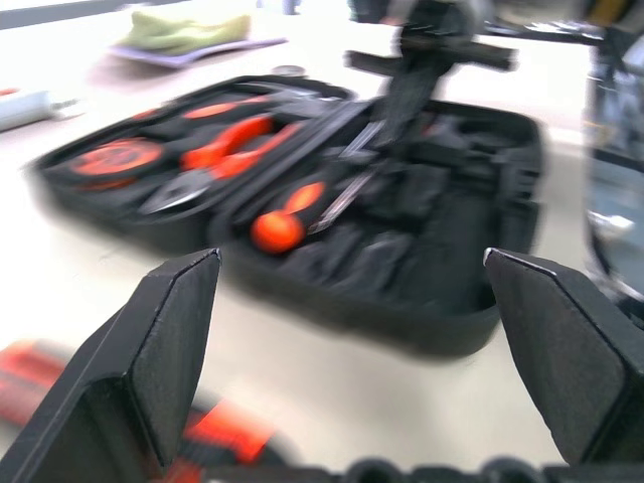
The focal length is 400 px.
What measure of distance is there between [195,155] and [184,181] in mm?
30

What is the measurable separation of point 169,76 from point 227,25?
16.3 centimetres

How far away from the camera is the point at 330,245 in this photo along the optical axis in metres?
0.200

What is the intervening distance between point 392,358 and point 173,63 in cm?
47.0

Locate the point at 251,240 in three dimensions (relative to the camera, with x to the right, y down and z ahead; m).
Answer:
(-0.036, -0.002, 0.205)

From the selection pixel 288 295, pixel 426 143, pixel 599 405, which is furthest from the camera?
pixel 426 143

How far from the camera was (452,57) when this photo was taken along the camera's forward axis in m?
0.274

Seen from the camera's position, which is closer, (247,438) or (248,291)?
(247,438)

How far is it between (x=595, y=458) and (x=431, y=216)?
172 mm

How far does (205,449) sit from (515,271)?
0.099 m

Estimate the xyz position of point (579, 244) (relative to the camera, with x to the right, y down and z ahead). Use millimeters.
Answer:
(145, -1, 224)

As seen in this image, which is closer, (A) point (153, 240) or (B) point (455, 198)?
(A) point (153, 240)

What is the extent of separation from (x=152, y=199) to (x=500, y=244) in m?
0.180

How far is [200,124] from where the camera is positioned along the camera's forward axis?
0.297 meters

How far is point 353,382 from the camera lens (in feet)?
0.498

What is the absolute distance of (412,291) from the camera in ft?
0.576

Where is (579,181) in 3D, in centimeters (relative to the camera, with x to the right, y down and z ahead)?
(18.2, -4.5, 28.1)

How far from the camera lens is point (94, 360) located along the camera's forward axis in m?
0.059

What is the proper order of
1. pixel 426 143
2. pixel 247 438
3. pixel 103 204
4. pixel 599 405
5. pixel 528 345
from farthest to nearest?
pixel 426 143, pixel 103 204, pixel 247 438, pixel 528 345, pixel 599 405

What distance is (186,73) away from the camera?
49.2cm

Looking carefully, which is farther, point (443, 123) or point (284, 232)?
point (443, 123)

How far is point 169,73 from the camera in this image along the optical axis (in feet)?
1.626

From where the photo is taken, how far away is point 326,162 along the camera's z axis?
0.827 feet
